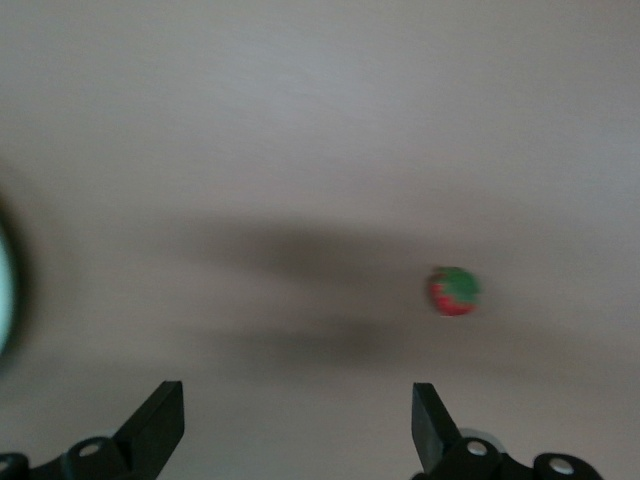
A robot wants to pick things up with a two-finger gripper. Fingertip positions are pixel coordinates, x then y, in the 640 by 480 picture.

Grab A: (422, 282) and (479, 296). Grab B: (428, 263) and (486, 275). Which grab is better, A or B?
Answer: A

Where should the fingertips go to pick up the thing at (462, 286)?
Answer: [[421, 274], [478, 301]]

